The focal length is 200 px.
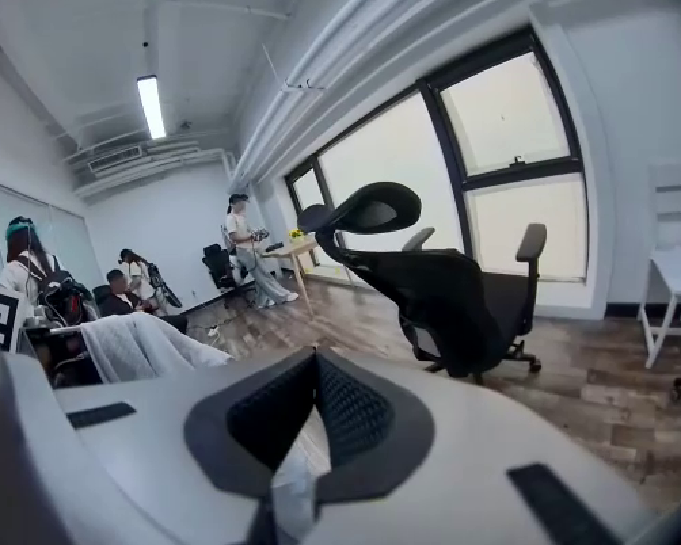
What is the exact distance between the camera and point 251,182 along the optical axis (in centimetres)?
335.3

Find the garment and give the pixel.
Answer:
(143, 346)

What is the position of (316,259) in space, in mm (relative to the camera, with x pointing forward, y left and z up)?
(3584, 415, 224)

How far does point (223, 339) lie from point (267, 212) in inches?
95.58

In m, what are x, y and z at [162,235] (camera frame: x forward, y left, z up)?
(2.758, 3.105, 0.582)

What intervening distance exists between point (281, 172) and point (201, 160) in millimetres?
1596

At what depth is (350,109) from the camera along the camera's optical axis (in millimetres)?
1428

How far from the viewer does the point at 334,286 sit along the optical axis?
2.725 m

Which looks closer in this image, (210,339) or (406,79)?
(406,79)

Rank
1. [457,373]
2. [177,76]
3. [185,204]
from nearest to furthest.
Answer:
[457,373] < [177,76] < [185,204]

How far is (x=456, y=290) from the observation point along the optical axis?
40.6 cm

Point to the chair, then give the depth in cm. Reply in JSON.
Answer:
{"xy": [446, 279], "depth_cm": 38.9}

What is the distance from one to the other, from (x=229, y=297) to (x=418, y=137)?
3.709m

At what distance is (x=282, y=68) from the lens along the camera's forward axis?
1489 mm

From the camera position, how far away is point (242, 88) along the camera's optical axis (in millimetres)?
2125

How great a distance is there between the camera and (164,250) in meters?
2.818

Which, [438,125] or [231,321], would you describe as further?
[231,321]

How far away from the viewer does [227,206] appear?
339.9 cm

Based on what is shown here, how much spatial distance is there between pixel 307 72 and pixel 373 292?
2073 mm
